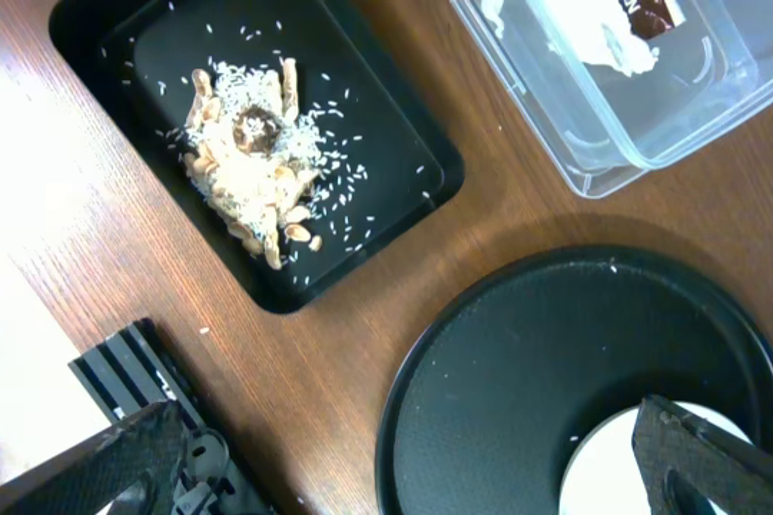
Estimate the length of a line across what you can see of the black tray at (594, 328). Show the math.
Actual size ≈ 33.5 cm
Edge pixels: (382, 420), (763, 337)
Size in pixels = sqrt((763 - 382)^2 + (420 - 337)^2) = 390 px
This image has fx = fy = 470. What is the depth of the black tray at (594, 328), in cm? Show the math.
Depth = focal length * actual size / size in pixels = 470 * 33.5 / 390 = 40.4 cm
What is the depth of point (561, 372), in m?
0.40
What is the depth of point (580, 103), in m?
0.38
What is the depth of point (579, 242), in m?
0.40
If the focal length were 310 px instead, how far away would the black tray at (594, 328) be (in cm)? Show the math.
Depth = focal length * actual size / size in pixels = 310 * 33.5 / 390 = 26.6 cm
